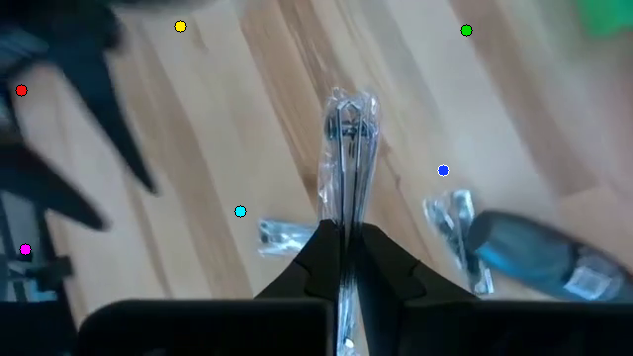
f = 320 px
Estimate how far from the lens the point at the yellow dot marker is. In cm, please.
33.8
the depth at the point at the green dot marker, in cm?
25.5
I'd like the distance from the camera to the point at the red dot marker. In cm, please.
40.7
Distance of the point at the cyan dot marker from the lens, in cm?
31.0
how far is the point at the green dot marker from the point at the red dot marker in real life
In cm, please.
52.1
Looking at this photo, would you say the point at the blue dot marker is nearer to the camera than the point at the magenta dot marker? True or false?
True.
